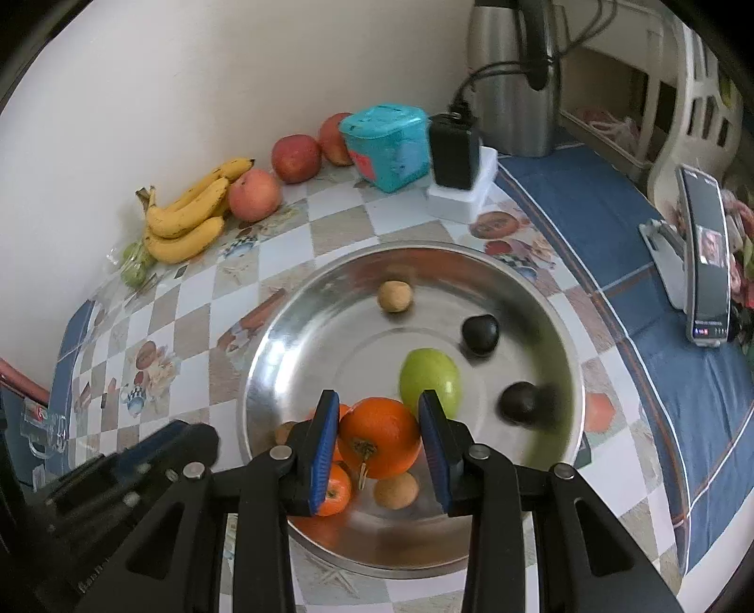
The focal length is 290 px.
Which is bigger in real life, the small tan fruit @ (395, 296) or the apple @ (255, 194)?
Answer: apple
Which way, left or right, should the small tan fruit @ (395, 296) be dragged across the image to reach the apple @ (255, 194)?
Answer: left
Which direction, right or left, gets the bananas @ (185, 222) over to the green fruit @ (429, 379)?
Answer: right
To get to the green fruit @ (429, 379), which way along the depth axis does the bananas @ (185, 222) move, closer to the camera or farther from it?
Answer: closer
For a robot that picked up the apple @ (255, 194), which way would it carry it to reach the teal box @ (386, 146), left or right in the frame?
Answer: right
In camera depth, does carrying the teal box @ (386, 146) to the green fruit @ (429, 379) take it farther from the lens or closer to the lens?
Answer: closer
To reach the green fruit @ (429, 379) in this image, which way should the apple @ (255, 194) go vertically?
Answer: down
